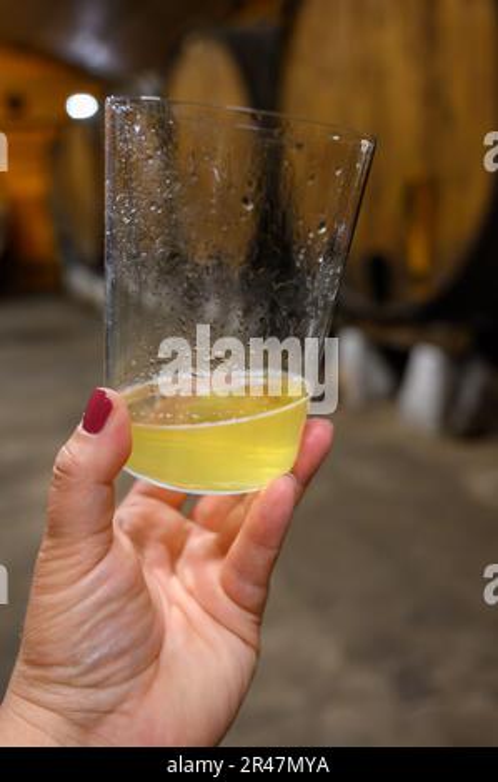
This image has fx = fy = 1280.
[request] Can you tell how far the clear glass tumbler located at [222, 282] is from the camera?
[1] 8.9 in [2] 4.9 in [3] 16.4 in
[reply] [3]
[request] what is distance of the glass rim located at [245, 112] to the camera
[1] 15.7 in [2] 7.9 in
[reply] [1]
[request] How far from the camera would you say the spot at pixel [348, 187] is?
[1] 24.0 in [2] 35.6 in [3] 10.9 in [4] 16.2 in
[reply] [4]
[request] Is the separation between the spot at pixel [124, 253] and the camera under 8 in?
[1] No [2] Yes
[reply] [1]
